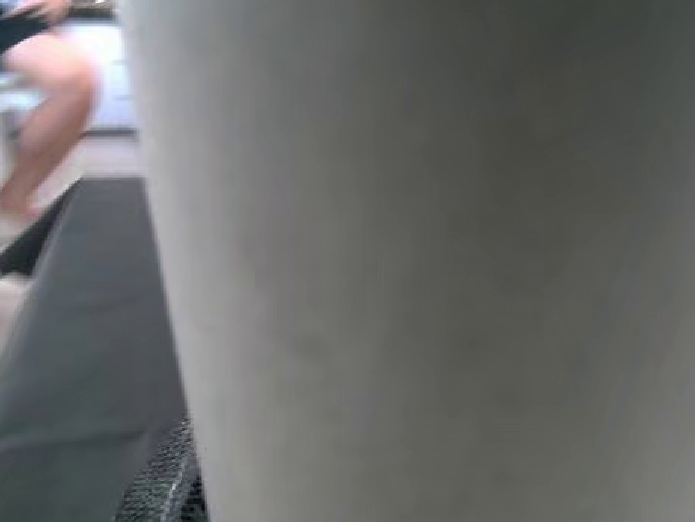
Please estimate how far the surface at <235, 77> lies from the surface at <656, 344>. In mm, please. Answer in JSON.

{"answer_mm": 32}

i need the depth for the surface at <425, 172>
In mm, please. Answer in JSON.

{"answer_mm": 36}

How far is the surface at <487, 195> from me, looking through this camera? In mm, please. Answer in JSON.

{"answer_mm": 36}

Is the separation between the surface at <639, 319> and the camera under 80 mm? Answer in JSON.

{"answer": true}

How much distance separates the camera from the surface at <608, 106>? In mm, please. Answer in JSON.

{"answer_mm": 34}

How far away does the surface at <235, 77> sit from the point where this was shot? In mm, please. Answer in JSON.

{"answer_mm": 38}

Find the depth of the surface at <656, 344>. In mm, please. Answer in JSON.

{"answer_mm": 40}

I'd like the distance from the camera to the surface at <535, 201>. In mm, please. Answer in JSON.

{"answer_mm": 36}

